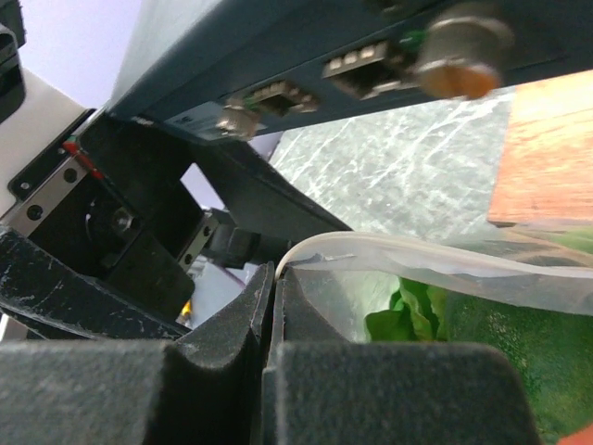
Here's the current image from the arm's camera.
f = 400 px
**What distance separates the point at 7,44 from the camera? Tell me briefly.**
Somewhere near 12.6 centimeters.

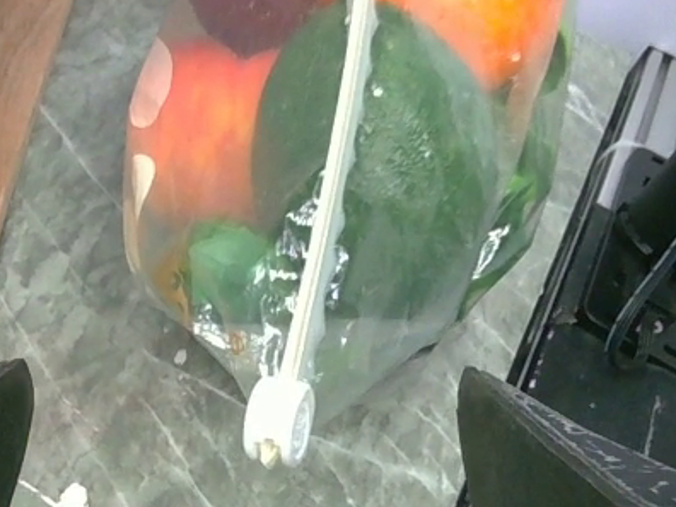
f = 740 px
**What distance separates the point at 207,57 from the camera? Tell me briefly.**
Somewhere near 21.6 centimeters.

